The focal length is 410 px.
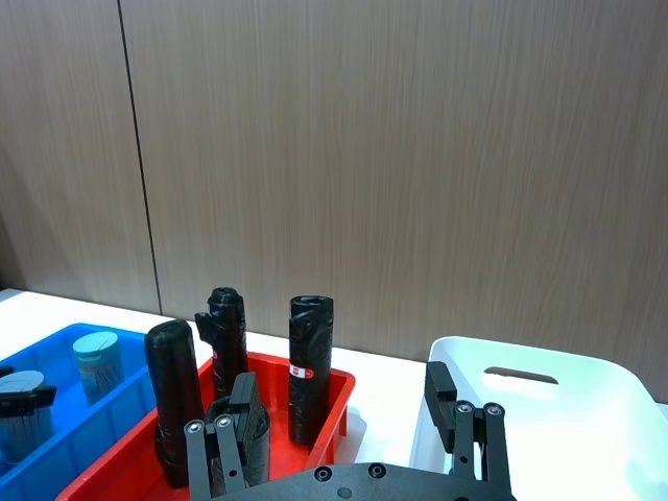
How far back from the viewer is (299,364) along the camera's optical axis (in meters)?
0.428

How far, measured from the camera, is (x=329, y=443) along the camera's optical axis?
1.221 ft

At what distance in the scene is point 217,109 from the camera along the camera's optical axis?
0.599 metres

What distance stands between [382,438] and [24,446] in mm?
379

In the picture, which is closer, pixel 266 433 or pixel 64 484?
pixel 266 433

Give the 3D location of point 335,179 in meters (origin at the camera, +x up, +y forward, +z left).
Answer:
(0.101, 0.577, -0.005)

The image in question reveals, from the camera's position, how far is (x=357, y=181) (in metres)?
0.569

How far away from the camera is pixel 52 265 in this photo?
0.792m

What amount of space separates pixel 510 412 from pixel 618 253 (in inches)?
9.26

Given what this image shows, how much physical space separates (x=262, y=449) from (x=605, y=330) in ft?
1.653

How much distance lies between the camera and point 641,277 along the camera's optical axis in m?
0.496

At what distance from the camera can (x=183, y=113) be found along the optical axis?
0.617m

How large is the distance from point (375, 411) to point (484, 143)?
0.361 m

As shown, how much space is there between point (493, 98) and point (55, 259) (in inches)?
31.76

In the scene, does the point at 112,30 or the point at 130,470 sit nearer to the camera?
the point at 130,470

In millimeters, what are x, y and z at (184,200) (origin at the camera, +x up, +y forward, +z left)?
(81, 662, 238)

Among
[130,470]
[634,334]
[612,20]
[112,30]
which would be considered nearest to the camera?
[130,470]

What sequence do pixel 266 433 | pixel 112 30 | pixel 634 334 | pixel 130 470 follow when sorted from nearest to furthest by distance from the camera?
pixel 266 433, pixel 130 470, pixel 634 334, pixel 112 30

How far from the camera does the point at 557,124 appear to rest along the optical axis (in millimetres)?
476

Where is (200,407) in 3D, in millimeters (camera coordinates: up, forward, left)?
(-152, 395, 127)

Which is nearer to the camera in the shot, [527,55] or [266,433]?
[266,433]

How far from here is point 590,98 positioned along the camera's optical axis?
459 millimetres

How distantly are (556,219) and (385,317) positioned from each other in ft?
0.875
